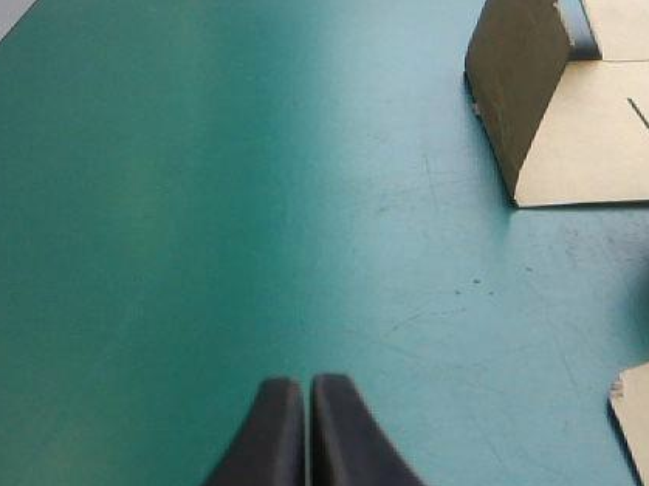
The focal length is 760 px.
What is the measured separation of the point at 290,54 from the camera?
2.008ft

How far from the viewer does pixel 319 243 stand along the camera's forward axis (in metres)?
0.42

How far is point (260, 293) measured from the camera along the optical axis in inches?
15.47

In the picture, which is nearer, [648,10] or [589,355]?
[589,355]

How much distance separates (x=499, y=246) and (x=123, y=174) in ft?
0.77

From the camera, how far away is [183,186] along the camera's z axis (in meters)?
0.47

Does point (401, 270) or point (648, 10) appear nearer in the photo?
point (401, 270)

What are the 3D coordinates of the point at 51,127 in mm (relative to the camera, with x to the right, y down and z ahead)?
(-190, -81, 529)

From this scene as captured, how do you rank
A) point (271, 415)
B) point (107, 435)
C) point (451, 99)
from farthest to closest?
1. point (451, 99)
2. point (107, 435)
3. point (271, 415)

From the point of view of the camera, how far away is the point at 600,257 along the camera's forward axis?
41.3 cm

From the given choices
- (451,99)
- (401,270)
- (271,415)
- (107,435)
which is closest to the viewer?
(271,415)

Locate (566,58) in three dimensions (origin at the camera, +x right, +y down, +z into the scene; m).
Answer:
(0.128, -0.099, 0.412)

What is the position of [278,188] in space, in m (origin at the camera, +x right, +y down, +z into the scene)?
(-0.029, -0.034, 0.468)

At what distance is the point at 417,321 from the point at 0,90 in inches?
15.12

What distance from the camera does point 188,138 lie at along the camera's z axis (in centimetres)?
51.5

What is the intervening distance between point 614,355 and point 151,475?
0.696ft

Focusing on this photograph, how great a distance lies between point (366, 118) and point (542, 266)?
0.598 ft

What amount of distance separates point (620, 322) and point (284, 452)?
1.043 ft

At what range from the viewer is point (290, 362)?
0.36m

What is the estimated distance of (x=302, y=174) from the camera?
18.87 inches

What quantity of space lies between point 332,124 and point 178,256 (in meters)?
0.17

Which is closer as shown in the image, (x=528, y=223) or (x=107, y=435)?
(x=107, y=435)

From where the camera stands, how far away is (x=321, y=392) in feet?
0.36
